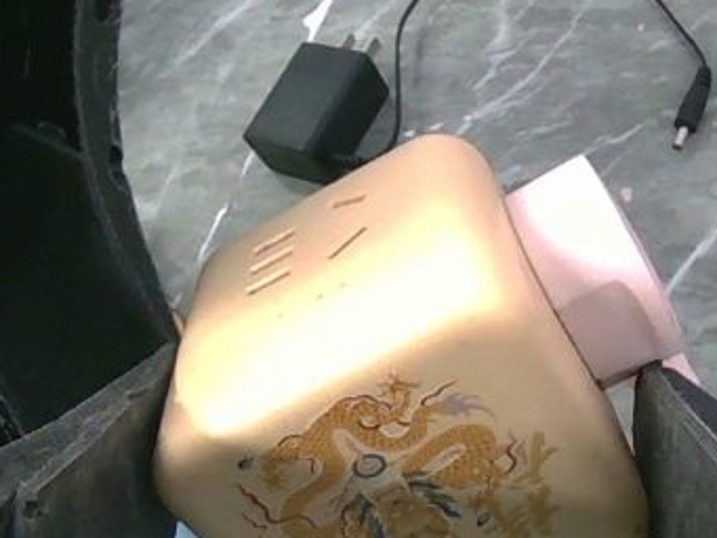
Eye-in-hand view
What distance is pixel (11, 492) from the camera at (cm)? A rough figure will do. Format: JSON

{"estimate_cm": 9}

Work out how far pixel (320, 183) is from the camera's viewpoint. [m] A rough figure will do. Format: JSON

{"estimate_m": 0.36}

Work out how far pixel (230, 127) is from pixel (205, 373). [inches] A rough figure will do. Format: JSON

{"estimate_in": 11}

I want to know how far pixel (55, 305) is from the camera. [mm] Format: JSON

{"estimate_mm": 190}

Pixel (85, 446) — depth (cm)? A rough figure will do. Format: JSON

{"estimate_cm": 11}

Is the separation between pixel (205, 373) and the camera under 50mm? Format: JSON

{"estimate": false}

